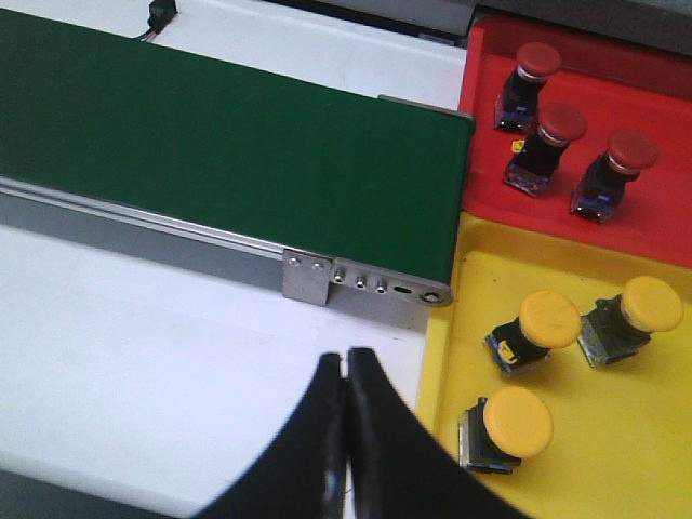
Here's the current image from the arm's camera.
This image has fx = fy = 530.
Input: Taking the top-left corner as the origin, which would have the minimum y pixel coordinate, the yellow button @ x=517, y=418 or the red button @ x=536, y=58?
Output: the red button
Input: Relative to the yellow button @ x=517, y=418, is steering to the right a move away from or toward it?
Output: toward
Input: Suppose you tipped the photo onto its side so its top edge faced right. Which of the yellow button @ x=517, y=418 or the red button @ x=536, y=58 would sit nearer the left edge?
Output: the yellow button
Input: If a conveyor moved the red button @ x=536, y=58 sideways until it reached the gripper, would it carry the red button @ x=536, y=58 left or right in the camera image?
Output: left
